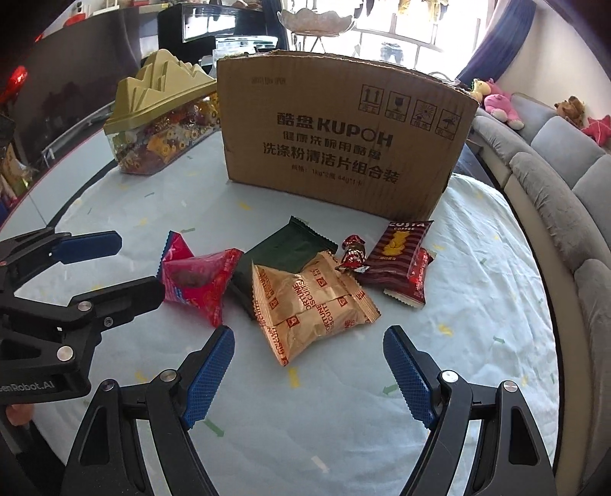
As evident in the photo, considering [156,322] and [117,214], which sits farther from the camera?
[117,214]

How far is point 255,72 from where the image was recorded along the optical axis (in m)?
0.148

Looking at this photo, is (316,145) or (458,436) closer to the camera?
(458,436)

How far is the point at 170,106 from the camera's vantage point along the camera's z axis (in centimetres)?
23.7

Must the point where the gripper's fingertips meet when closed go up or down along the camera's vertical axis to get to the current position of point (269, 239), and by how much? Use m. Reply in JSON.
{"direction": "up", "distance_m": 0.056}

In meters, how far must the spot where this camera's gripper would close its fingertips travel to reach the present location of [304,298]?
0.017

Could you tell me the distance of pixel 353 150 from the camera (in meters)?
0.186

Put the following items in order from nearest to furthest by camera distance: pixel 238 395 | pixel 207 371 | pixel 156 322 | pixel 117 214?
pixel 207 371
pixel 238 395
pixel 156 322
pixel 117 214

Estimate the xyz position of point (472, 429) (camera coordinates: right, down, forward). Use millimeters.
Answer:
(120, 122, 107)

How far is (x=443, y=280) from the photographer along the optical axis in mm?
191

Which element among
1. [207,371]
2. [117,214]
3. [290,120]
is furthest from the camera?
[117,214]

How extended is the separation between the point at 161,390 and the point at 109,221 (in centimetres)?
26.9

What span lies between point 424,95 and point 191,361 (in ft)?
0.707

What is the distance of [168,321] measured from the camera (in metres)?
0.151

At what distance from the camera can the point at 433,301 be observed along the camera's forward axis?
17.6cm

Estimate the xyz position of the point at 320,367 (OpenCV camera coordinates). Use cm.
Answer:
(0.8, 6.8, 14.2)

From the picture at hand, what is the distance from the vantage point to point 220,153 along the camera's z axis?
30.8 centimetres

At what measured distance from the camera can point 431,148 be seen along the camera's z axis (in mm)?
158

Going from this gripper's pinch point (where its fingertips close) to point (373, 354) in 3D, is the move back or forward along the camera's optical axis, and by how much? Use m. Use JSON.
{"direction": "forward", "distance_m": 0.019}

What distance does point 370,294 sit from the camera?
0.583 feet

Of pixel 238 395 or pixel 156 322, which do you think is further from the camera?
pixel 156 322

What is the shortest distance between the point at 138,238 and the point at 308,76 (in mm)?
222

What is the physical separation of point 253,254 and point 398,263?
0.372 feet

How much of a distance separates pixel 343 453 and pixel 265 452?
4.6 centimetres

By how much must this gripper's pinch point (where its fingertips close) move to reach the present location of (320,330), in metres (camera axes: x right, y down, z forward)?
(0.006, 0.002, 0.001)

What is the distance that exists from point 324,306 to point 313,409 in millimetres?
65

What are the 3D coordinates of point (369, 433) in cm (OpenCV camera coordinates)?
(3.7, 10.6, 11.4)
